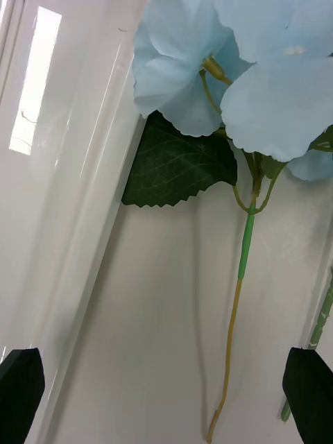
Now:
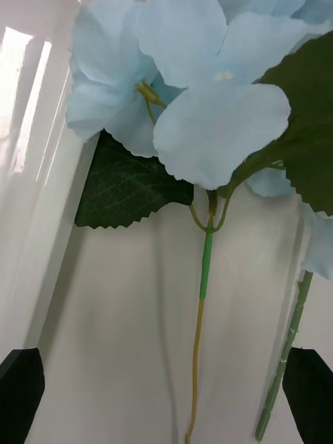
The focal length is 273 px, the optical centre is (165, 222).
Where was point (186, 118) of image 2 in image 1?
[255, 92]
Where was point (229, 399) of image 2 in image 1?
[258, 380]
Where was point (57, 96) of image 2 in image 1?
[105, 76]
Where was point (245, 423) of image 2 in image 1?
[273, 404]
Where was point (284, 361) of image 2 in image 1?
[314, 345]
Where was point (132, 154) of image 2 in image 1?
[181, 133]
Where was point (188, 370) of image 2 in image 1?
[220, 350]
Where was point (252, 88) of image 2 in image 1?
[327, 61]
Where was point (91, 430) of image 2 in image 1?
[126, 403]
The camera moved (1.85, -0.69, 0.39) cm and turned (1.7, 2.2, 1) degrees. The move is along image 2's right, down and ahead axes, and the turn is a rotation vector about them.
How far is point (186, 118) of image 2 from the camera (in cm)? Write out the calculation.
Match in image 1: (255, 92)
Lens distortion: small
Corrected for the turn = (255, 92) rotated by (-1.7, -2.2, -1) degrees = (240, 102)
Parallax in x = 240 - 186 = 54 px
Pixels from centre = 240 - 165 = 75 px
Depth = (focal length * move right - pixels from centre * move ahead) / parallax = (273 * 1.85 - 75 * 0.39) / 54 = (505.05 - 29.25) / 54 = 475.8 / 54 = 8.8 cm
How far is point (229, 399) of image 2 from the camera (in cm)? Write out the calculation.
Match in image 1: (258, 380)
Lens distortion: small
Corrected for the turn = (258, 380) rotated by (-1.7, -2.2, -1) degrees = (251, 387)
Parallax in x = 251 - 229 = 22 px
Pixels from centre = 251 - 165 = 86 px
Depth = (focal length * move right - pixels from centre * move ahead) / parallax = (273 * 1.85 - 86 * 0.39) / 22 = (505.05 - 33.54) / 22 = 471.51 / 22 = 21.4 cm
